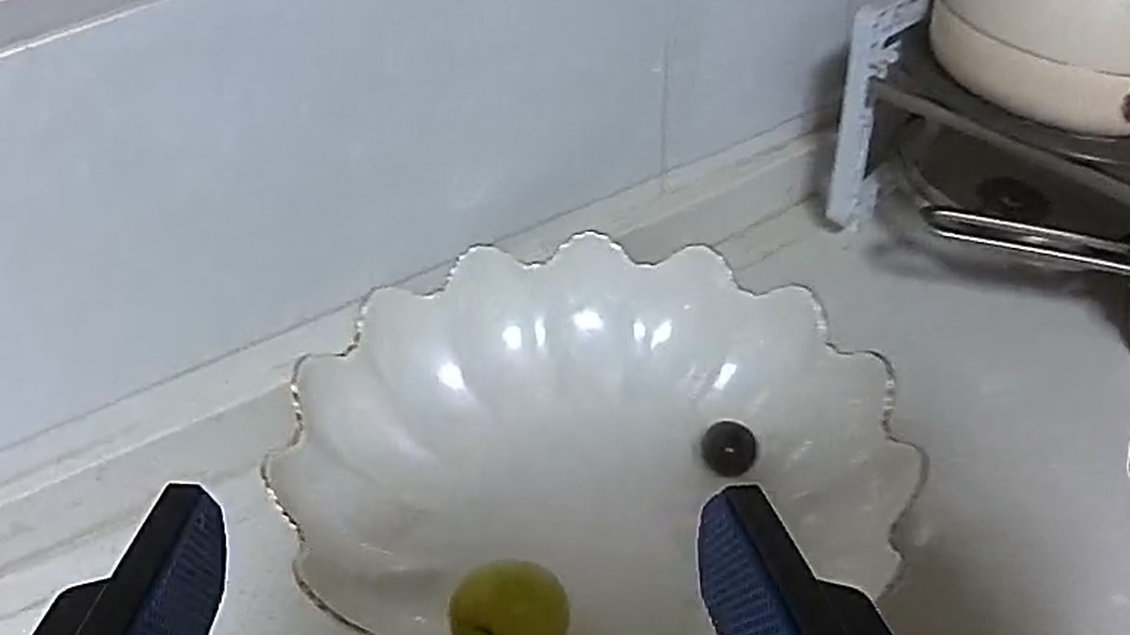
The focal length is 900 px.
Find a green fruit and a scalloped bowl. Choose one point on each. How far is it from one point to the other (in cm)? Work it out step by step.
Green fruit: at (508, 618), depth: about 32.8 cm
Scalloped bowl: at (531, 412), depth: about 47.3 cm
Offset across the image: about 6.1 cm
Depth offset = 47.3 - 32.8 = 14.5 cm
Total distance = sqrt(offset across the image^2 + depth offset^2) = sqrt(6.1^2 + 14.5^2) = 15.7 cm
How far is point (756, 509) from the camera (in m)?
0.108
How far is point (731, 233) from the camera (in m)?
0.605
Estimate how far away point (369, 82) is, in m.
0.418
